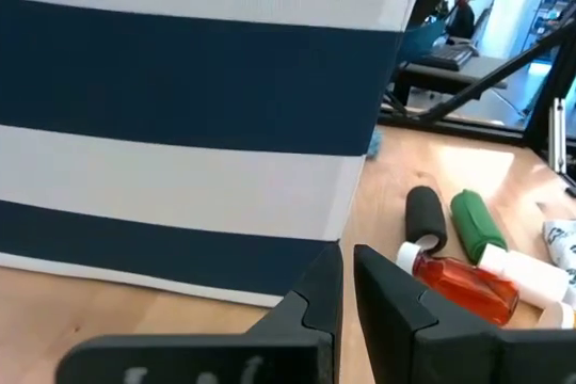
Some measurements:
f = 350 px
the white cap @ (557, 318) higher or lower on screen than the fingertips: lower
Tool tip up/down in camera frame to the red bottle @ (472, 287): down
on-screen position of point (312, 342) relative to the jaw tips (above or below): below
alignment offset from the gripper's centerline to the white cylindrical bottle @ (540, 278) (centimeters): right: 19.9, down: 12.4
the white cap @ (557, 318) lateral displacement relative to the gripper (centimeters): right: 17.3
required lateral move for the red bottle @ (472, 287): right
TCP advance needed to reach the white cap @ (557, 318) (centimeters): 11.4
